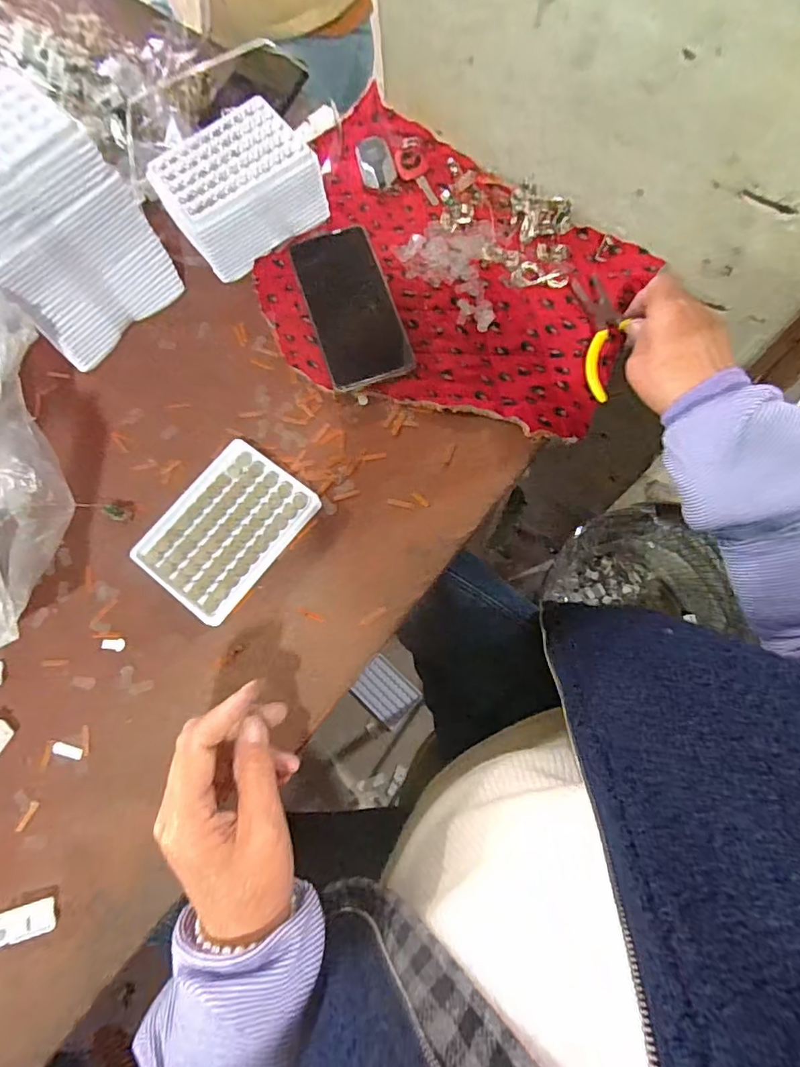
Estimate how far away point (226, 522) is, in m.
0.41
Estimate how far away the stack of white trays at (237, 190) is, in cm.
48.3
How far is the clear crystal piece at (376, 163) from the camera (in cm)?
52.4
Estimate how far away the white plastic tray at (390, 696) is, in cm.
106.7
